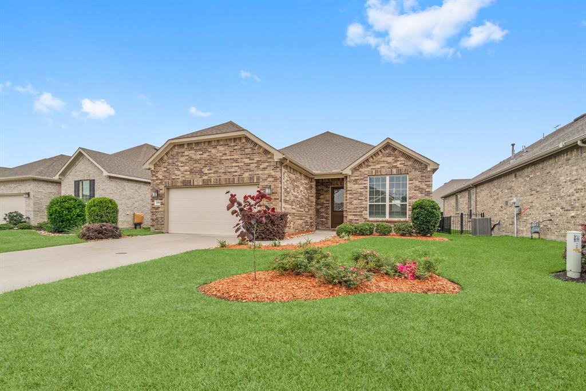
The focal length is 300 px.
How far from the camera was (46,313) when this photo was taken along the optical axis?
3643 mm

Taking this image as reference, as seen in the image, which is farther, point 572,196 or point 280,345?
point 572,196

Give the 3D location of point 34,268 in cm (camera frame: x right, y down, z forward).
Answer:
(-578, 162, 662)

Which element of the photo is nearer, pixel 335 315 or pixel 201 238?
pixel 335 315

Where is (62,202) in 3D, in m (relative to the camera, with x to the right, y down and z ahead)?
(-12.01, 0.34, 15.38)

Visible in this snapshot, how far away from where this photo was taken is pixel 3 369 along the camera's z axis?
2.46m

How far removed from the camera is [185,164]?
48.1 ft

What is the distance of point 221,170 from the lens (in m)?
13.9

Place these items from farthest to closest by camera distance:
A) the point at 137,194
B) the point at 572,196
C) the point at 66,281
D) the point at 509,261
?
the point at 137,194 → the point at 572,196 → the point at 509,261 → the point at 66,281

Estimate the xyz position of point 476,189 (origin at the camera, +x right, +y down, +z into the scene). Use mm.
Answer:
(12303, -403, 19844)

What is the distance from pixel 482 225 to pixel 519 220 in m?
1.58

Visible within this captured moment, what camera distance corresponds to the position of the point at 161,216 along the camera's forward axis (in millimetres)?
15008

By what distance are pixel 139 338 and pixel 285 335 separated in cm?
146

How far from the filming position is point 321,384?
2227 mm

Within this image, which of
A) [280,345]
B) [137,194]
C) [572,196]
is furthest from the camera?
[137,194]

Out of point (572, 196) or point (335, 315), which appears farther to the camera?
point (572, 196)

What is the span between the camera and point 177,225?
1489 cm

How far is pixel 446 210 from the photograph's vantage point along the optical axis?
29188 mm

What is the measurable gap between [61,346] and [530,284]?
6706mm

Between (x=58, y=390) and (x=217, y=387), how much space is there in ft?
3.86

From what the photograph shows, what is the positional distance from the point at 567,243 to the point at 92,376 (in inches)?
318

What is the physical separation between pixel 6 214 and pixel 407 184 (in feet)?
81.6

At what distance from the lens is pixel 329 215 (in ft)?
58.3
